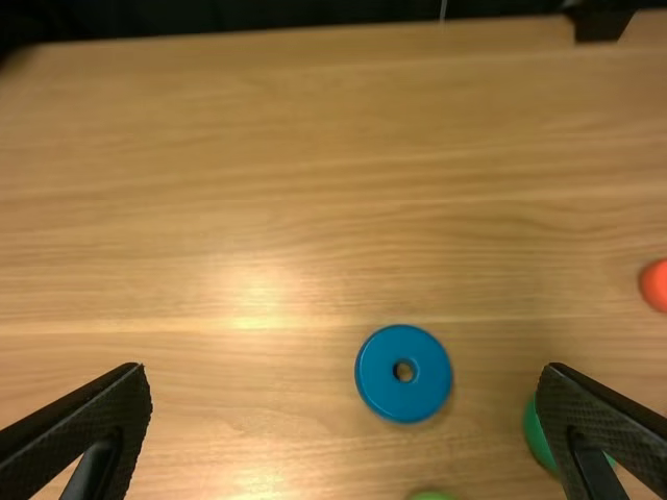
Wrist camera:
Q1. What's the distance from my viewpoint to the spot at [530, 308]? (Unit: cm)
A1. 31.2 cm

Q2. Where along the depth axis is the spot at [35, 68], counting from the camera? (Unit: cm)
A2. 46.7 cm

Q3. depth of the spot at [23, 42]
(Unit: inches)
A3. 19.4 in

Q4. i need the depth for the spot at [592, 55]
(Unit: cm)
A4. 42.7 cm

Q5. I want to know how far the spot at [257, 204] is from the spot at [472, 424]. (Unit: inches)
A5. 9.7 in

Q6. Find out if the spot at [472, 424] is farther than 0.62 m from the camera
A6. No

